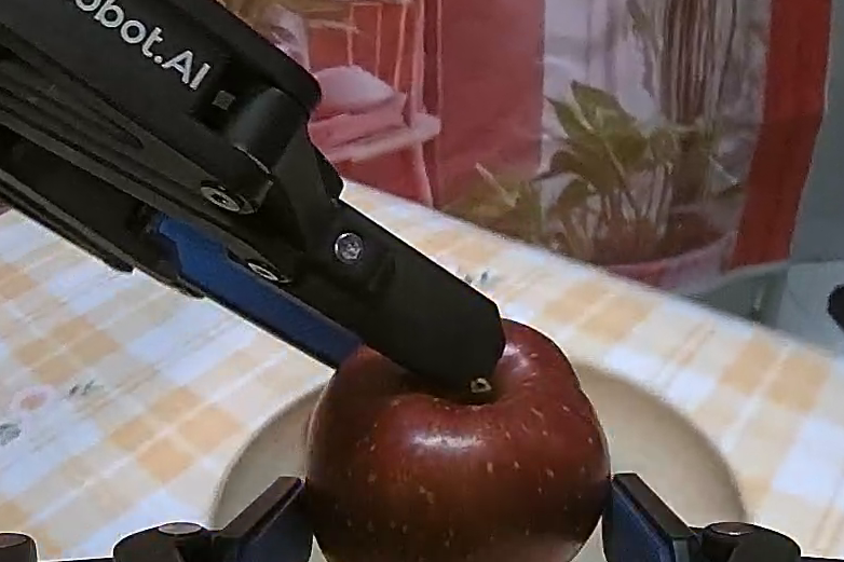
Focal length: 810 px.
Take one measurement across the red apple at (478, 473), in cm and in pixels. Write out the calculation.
Actual span ≈ 5.2 cm
Opposite edges: (306, 504), (607, 450)
Apparent span = √((607 − 306)² + (504 − 450)²) = 306 px
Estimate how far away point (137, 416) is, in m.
0.361
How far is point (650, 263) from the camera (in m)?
0.960
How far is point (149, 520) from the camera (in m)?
0.305
